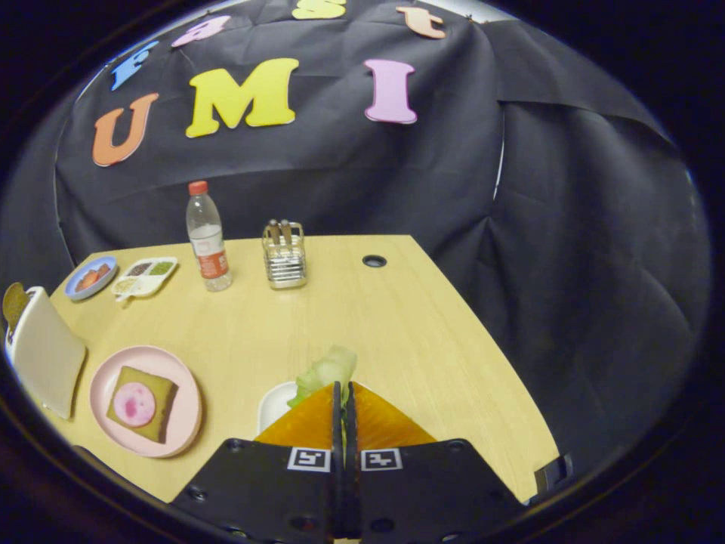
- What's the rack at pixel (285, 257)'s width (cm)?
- About 7.5 centimetres across.
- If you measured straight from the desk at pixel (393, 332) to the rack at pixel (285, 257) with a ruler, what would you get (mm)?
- About 238 millimetres.
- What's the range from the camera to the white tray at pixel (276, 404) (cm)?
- Roughly 23.6 centimetres from the viewpoint.
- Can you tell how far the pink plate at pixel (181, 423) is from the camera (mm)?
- I'd estimate 179 millimetres.
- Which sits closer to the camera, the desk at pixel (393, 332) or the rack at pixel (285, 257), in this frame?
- Going with the desk.
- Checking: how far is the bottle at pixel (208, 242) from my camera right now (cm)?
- Approximately 36.6 centimetres.
